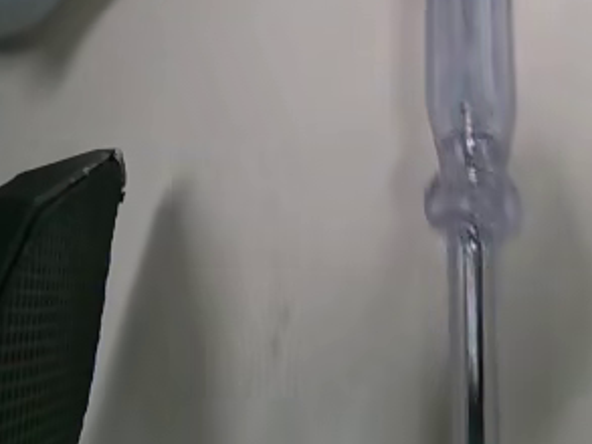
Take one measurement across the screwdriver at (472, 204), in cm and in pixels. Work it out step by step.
Real size: about 1.2 cm
Edge pixels: (427, 204), (518, 204)
Size in the image = 518 - 427 = 91 px
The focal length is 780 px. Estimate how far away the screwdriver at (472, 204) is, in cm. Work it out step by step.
Distance from the camera = focal length * real size / size in the image = 780 * 1.2 / 91 = 10.3 cm
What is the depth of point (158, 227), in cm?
11.2
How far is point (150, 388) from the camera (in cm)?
10.3
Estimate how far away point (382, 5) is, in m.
0.12
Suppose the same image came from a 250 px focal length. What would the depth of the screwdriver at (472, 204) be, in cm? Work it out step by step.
Distance from the camera = focal length * real size / size in the image = 250 * 1.2 / 91 = 3.3 cm
